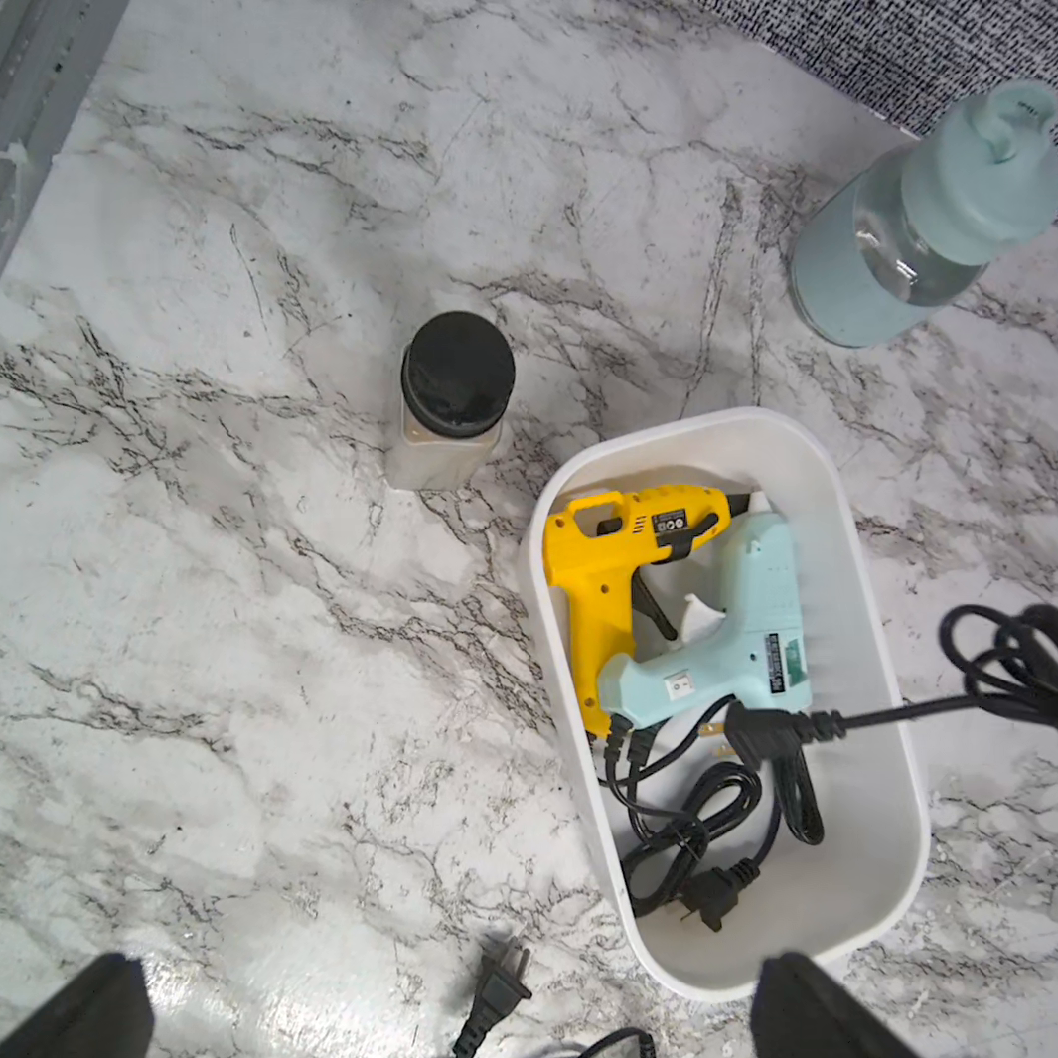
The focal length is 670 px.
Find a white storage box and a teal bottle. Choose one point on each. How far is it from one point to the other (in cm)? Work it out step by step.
White storage box: at (818, 919), depth ~ 33.8 cm
Teal bottle: at (930, 216), depth ~ 30.8 cm
Difference in the image plane ~ 31.9 cm
Depth difference = 33.8 - 30.8 = 3.0 cm
Total distance = sqrt(difference in the image plane**2 + depth difference**2) = sqrt(31.9**2 + 3.0**2) = 32.0 cm
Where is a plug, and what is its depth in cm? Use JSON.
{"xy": [767, 720], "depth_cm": 32.3}
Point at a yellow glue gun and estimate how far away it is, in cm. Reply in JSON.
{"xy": [609, 557], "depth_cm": 33.0}
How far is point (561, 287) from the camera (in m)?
0.37
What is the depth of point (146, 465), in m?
0.33
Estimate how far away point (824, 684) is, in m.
0.35
